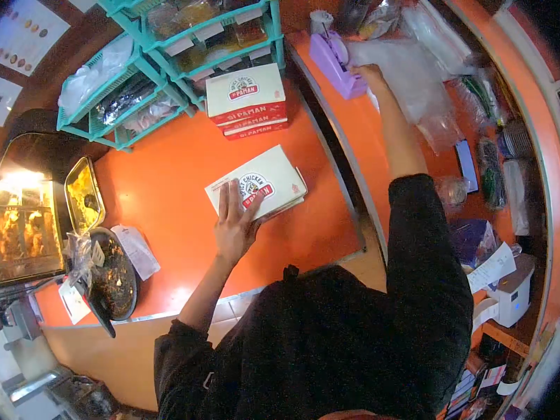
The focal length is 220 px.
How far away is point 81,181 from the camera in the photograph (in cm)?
57.0

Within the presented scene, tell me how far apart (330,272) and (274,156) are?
273 millimetres

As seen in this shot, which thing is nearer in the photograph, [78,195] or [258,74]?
[258,74]

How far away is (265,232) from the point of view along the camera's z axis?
59.9cm

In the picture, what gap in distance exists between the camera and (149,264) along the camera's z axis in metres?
0.587

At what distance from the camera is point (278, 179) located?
41.7cm

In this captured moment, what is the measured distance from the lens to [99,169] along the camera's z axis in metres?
0.610

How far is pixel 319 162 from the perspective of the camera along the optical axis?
0.599 m

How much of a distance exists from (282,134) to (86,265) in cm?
84.6

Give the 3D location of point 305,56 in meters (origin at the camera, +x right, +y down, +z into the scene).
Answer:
(0.082, -0.439, 0.497)

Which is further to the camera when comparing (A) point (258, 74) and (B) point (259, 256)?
(B) point (259, 256)

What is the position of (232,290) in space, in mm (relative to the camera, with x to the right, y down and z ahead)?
(-134, 229, 577)

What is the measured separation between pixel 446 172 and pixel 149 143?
2.977 ft

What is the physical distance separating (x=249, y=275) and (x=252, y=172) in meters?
0.309

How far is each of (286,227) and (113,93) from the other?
2.110 ft

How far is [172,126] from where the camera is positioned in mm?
624

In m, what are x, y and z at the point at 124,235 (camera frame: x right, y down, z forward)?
(-0.498, 0.078, 0.560)

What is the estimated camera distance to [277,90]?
416mm

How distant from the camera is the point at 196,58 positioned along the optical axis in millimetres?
464

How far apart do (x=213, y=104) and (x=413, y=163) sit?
429 mm
